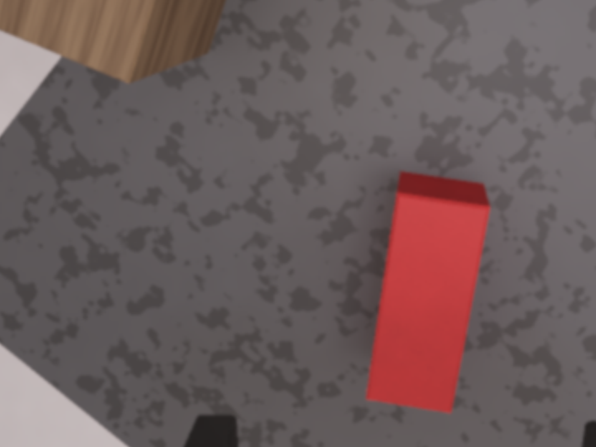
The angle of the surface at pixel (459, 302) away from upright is 89°.
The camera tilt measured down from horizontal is 69°.
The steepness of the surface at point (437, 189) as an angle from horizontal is 90°.
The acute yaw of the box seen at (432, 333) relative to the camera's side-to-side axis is 84°.
